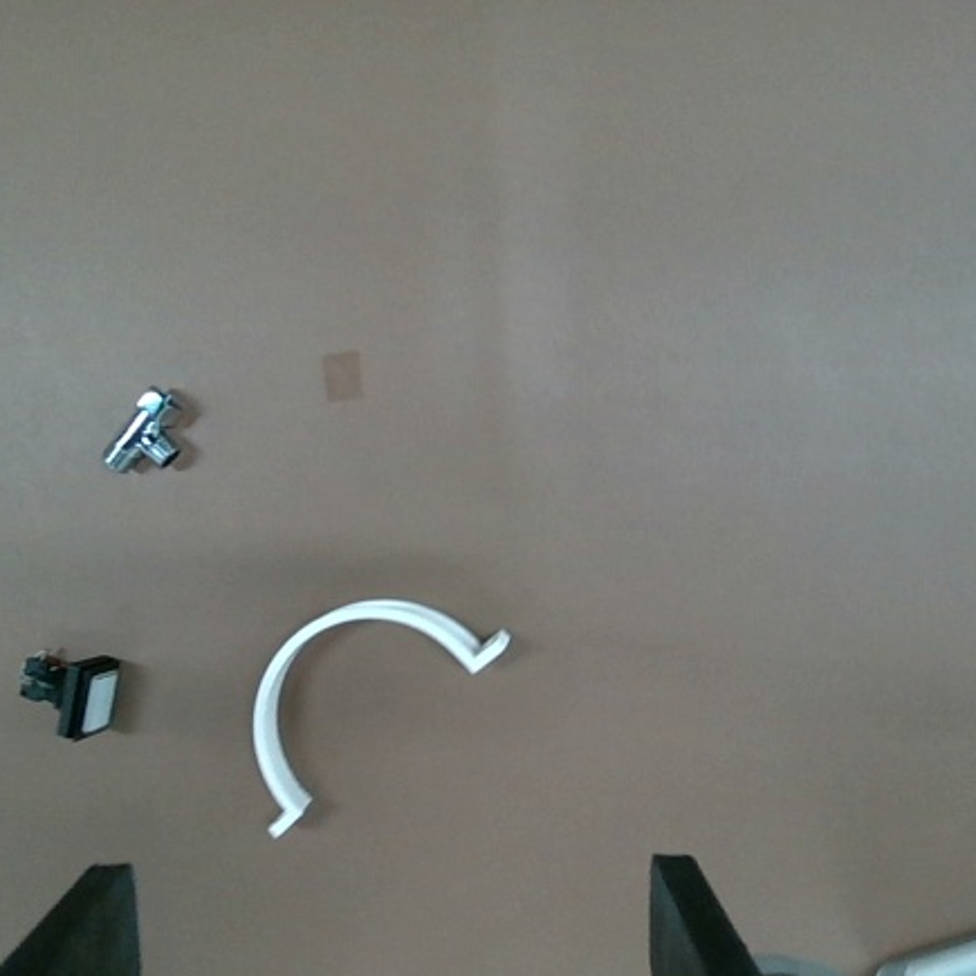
Euclidean distance to the metal fitting at pixel (144, 436) from fingertips - 44.3 cm
